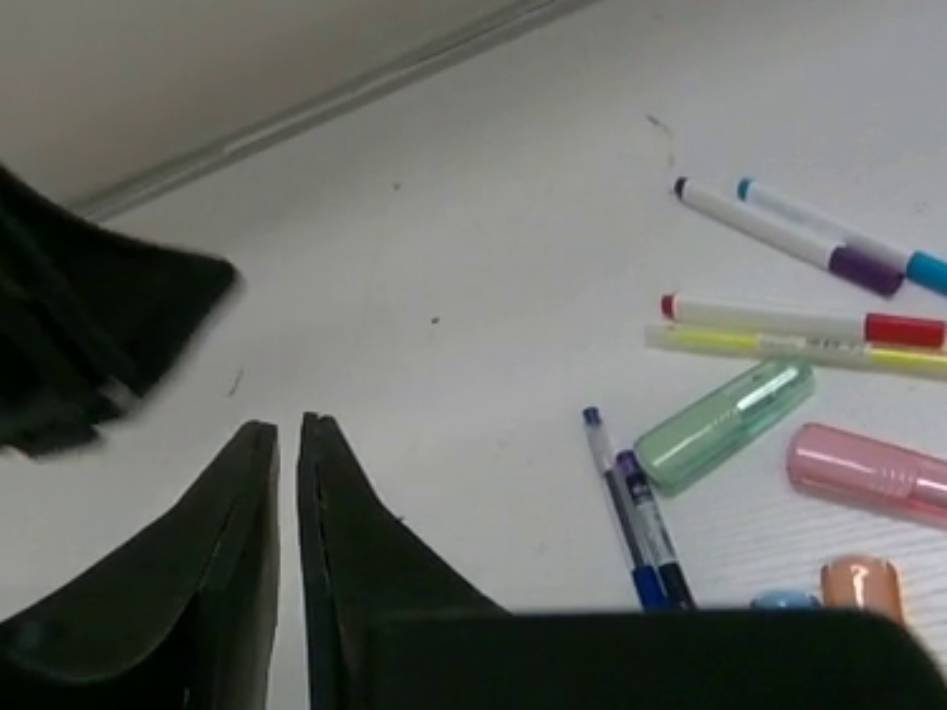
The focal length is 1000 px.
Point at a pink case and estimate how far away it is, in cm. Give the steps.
Location: (839, 466)
Edge pixels: (898, 517), (915, 453)
Apparent size = sqrt((915 - 898)^2 + (517 - 453)^2) = 66 px
Real size: about 2.6 cm
Depth = focal length * real size / apparent size = 1000 * 2.6 / 66 = 39.4 cm
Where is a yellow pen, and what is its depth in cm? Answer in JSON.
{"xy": [829, 352], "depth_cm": 44.1}
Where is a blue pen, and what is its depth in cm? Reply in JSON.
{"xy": [642, 574], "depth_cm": 43.2}
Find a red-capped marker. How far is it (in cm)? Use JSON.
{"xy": [895, 329], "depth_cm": 42.9}
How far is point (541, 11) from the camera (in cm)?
66.2
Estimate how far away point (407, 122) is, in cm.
67.2
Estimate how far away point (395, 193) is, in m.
0.642
